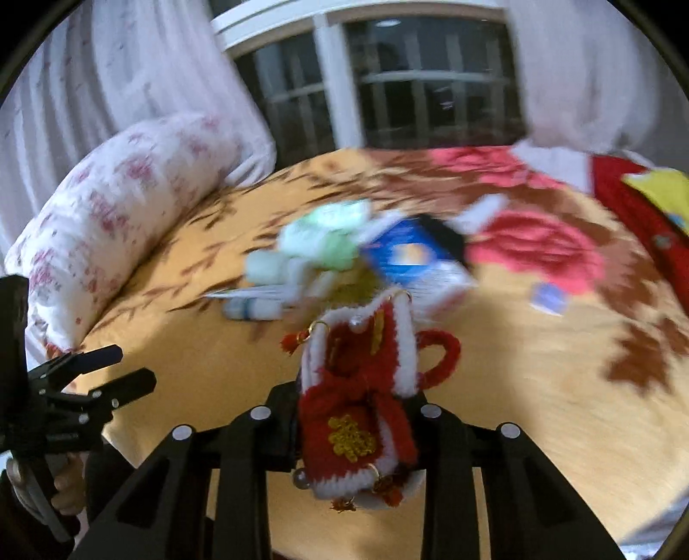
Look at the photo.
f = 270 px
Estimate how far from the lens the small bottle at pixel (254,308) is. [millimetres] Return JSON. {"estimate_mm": 250}
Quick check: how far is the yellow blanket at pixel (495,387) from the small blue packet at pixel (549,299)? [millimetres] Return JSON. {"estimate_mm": 121}
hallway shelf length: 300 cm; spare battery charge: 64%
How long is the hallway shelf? The hallway shelf is 300 cm long.
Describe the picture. A black gripper holds a small red item with white fuzzy trim above a bed with a yellow floral cover, where a pile of small items lies near a window.
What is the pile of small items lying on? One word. Bed
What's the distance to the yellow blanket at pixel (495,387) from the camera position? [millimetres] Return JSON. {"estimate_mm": 151}
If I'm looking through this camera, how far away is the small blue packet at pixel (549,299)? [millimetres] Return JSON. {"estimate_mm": 199}
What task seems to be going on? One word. Tidying
